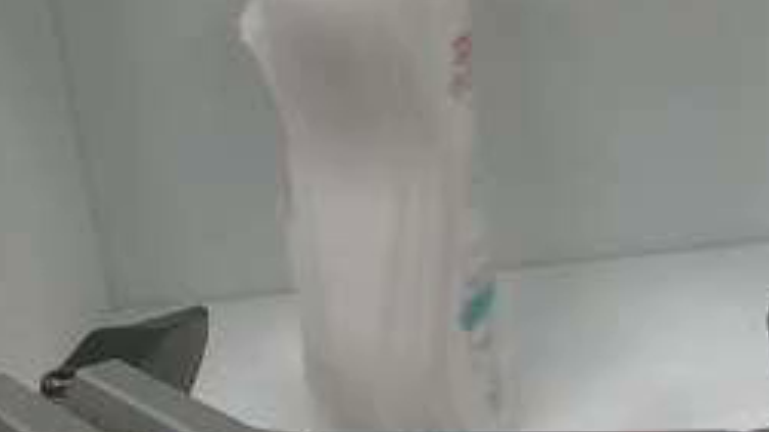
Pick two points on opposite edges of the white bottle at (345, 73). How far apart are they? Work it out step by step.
Real size ≈ 3.7 cm
Endpoints: (268, 79), (469, 66)
Size in the image = √((469 − 268)² + (79 − 66)²) = 201 px
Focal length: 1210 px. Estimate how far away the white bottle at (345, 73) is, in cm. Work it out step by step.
Depth = focal length × real size ÷ size in the image = 1210 × 3.7 ÷ 201 = 22.3 cm
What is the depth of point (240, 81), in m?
0.313
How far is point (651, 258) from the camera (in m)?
0.324
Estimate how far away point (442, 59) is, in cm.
21.5
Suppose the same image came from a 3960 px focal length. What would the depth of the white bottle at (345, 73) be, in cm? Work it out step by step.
Depth = focal length × real size ÷ size in the image = 3960 × 3.7 ÷ 201 = 72.9 cm
